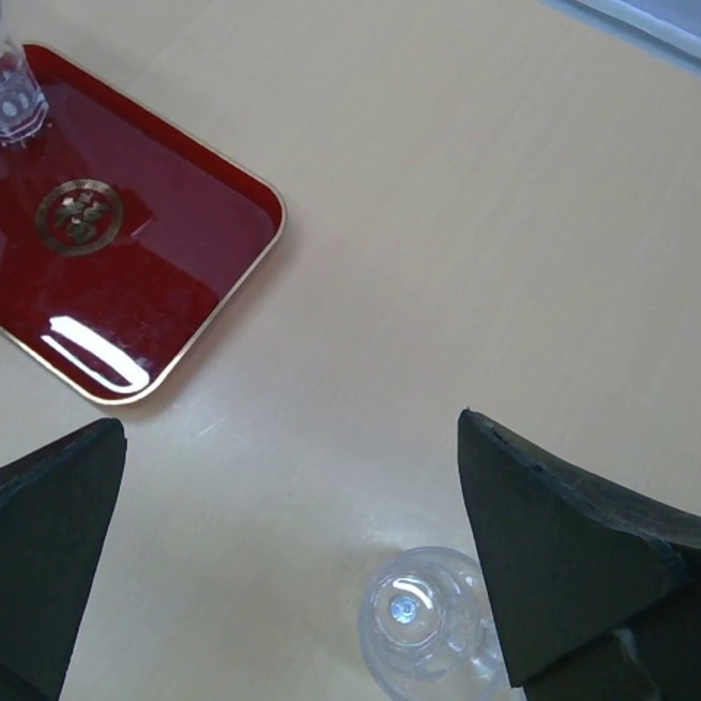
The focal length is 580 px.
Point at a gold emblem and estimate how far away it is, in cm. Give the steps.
Pixel: (81, 215)
Endpoints: (37, 217), (123, 217)
Size in the image = 123 − 37 = 86 px
Real size ≈ 5.5 cm
Depth = focal length × real size / size in the image = 580 × 5.5 / 86 = 37.1 cm
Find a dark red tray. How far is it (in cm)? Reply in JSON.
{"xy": [100, 240], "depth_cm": 36.0}
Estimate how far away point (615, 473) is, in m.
0.325
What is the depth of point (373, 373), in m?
0.340
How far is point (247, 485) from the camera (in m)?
0.317
